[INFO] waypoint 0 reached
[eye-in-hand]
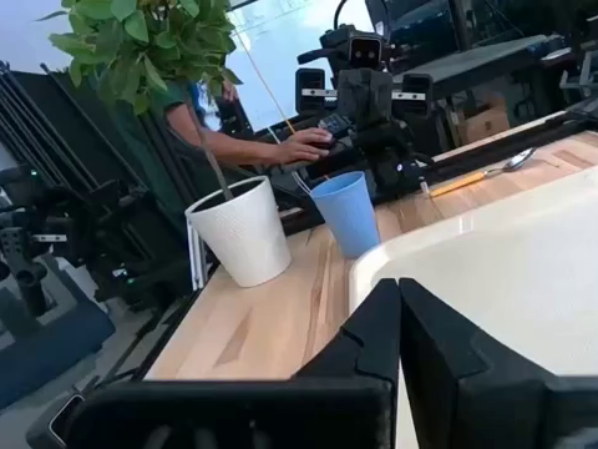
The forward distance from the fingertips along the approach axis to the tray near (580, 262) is 0.261 m.
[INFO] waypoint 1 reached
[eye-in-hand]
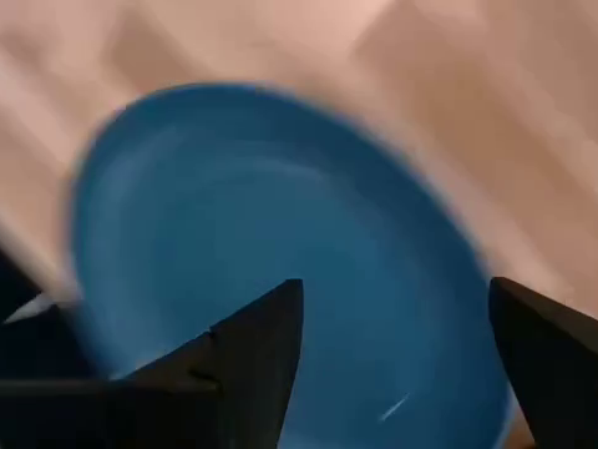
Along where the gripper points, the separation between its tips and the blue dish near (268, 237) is 0.095 m.
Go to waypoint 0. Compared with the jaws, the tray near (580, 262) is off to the right.
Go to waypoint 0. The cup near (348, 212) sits 0.550 m from the camera.
